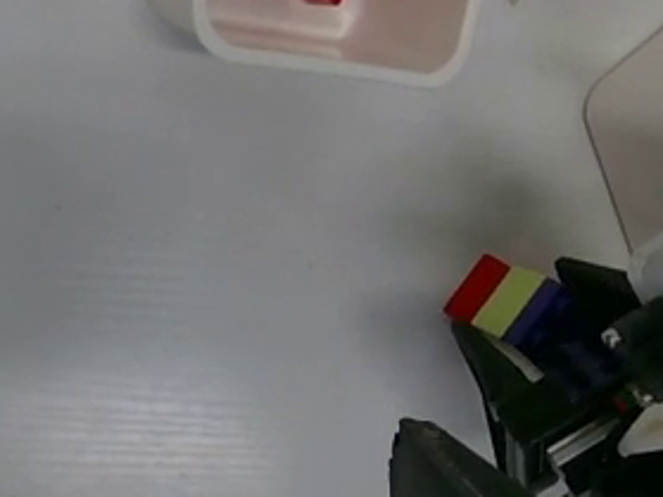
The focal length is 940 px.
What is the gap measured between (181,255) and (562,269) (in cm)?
16.2

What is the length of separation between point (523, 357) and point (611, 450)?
0.093 metres

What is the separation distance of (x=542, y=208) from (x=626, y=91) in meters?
0.058

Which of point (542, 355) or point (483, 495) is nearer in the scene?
point (483, 495)

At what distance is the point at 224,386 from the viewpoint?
1.222ft

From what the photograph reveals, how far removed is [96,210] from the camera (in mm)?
326

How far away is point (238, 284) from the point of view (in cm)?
36.4

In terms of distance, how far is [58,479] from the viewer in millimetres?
343

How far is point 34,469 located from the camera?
337 millimetres

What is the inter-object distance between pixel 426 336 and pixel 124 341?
14.1cm

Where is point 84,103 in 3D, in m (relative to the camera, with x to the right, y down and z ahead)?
(-0.084, -0.049, 0.315)

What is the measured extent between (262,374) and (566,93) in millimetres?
178

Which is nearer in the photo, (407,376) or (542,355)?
(542,355)

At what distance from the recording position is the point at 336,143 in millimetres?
372

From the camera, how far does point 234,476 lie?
386 millimetres

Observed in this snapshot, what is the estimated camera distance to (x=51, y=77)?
1.007 ft

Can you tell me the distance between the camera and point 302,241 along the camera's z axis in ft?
1.229

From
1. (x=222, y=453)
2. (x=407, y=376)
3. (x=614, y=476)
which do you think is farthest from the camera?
(x=407, y=376)

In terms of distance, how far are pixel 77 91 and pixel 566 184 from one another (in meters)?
0.229

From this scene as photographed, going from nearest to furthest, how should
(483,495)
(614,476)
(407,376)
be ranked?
(483,495) < (614,476) < (407,376)

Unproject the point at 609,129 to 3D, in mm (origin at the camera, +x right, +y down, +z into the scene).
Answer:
(116, -49, 423)

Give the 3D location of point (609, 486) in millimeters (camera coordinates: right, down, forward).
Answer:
(87, 76, 306)

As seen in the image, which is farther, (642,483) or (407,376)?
(407,376)
